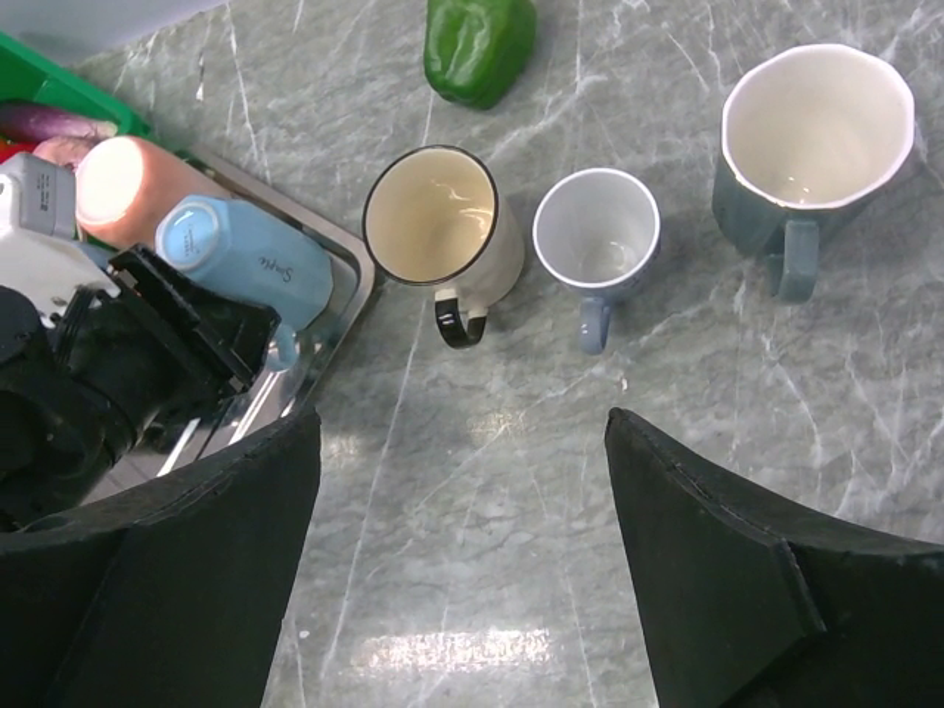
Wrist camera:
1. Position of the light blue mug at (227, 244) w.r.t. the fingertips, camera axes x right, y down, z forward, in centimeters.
(-15.5, -8.5, 21.3)
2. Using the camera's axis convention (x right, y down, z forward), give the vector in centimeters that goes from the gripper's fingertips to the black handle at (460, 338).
(-0.8, -2.6, 20.1)
